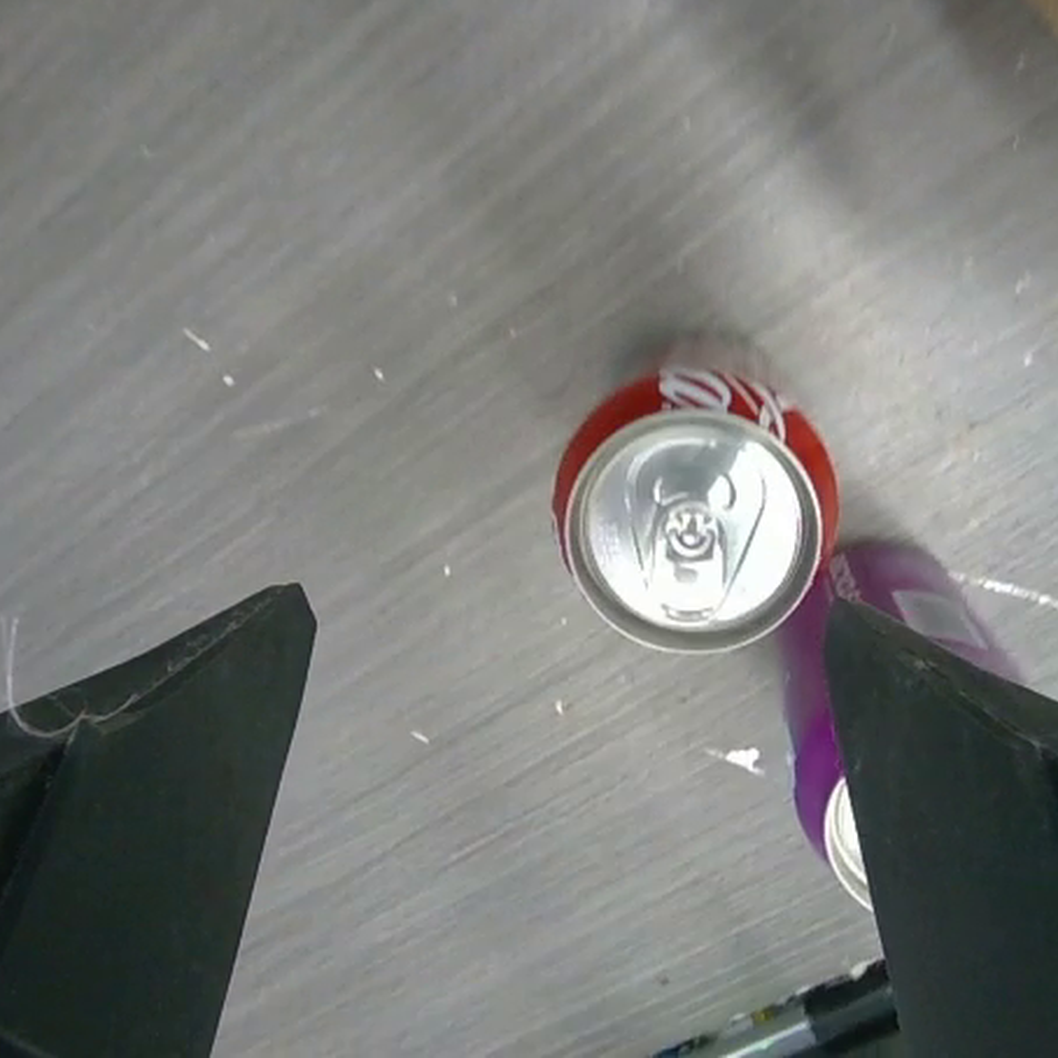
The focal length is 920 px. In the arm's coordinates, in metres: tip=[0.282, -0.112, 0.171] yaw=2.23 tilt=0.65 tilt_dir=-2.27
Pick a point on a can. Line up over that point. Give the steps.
Can: pixel (695, 492)
Spot straight below the gripper: (601, 528)
Error right in the image ≈ 0.020 m
Error up in the image ≈ 0.009 m
Image right, in the arm's axes = (cos(yaw), sin(yaw)) = (cos(2.23), sin(2.23)) = (-0.612, 0.790)
Image up, in the arm's axes = (-sin(yaw), cos(yaw)) = (-0.790, -0.612)
Move = error right * image right + error up * image up = 0.020 * (-0.612, 0.790) + 0.009 * (-0.790, -0.612) = (-0.019, 0.010) m
Goal = tip + move = (0.282, -0.112) + (-0.019, 0.010) = (0.263, -0.102) m
Length of the move = sqrt((-0.019)^2 + 0.010^2) = 0.021 m
Already lined up (within 0.02 m)? 0.021 >= 0.02, so no
